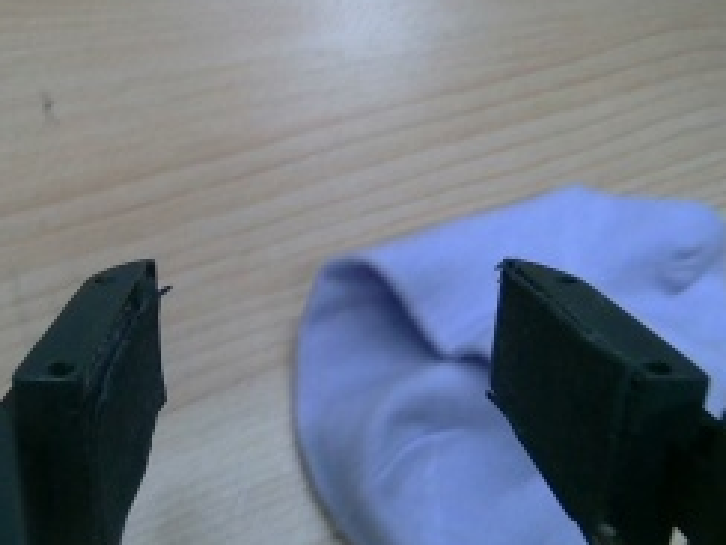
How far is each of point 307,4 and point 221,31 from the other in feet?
0.128

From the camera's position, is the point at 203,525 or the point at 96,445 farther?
the point at 203,525

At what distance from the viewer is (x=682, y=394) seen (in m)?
0.075

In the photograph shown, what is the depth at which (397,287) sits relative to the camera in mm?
160

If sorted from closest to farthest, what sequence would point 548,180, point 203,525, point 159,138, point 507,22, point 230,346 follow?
point 203,525 → point 230,346 → point 159,138 → point 548,180 → point 507,22

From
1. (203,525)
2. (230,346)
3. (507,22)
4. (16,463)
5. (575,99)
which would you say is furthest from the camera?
(507,22)

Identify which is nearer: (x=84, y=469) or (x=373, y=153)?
(x=84, y=469)

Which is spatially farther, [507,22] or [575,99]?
[507,22]

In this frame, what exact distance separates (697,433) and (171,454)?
11.2 cm

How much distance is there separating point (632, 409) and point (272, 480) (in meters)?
0.096

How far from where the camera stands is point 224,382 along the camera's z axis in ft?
0.529

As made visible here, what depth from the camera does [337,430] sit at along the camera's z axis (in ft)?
0.499

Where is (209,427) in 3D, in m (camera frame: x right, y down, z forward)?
(-0.038, 0.038, 0.154)

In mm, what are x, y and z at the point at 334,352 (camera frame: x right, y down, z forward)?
(-8, 20, 166)

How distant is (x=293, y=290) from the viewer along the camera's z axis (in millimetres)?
180

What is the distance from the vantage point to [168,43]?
0.749ft

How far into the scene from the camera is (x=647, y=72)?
26.6 centimetres

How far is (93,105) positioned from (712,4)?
263mm

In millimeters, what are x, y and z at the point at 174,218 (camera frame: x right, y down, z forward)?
(-56, -16, 186)

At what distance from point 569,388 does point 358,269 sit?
84 millimetres

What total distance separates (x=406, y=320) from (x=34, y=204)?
11.3 cm

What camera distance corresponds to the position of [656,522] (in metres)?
0.080

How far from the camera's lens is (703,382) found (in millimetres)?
75
